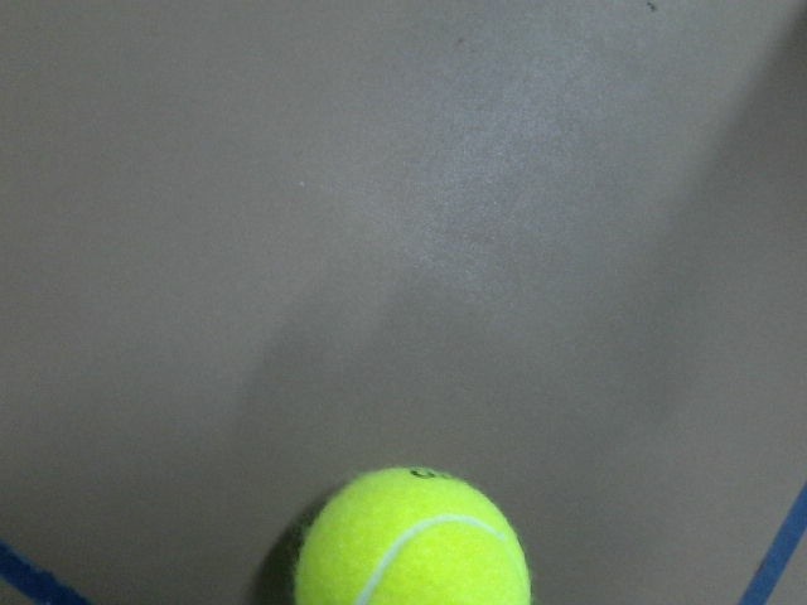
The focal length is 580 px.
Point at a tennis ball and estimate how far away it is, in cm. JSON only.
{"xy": [407, 536], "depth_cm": 15.3}
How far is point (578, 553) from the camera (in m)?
0.22
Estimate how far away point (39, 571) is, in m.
0.19
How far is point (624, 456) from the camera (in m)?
0.23
